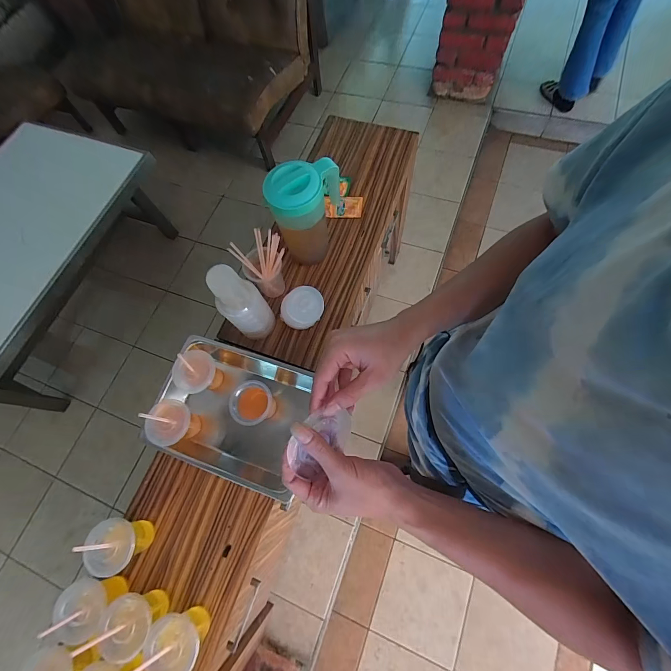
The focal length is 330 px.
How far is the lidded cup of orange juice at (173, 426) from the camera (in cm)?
68.6
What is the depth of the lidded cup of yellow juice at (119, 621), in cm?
56.6
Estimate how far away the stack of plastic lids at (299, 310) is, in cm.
79.9
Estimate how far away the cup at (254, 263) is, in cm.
78.3
